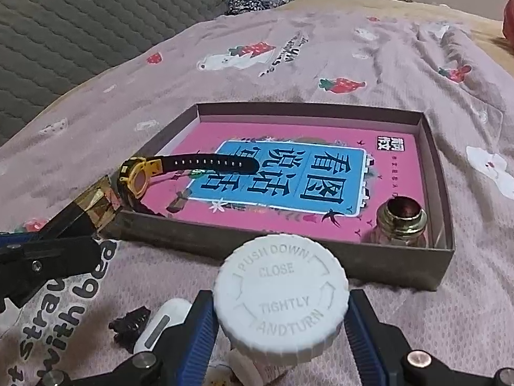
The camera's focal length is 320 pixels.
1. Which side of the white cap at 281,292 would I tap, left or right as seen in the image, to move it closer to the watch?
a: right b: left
a
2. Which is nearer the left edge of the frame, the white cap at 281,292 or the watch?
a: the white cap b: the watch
b
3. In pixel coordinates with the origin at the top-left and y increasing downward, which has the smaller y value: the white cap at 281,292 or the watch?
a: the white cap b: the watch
b
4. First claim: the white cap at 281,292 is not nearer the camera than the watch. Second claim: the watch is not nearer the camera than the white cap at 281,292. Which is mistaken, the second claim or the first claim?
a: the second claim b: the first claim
b
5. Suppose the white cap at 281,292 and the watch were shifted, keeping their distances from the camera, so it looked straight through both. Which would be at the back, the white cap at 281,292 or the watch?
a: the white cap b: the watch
b
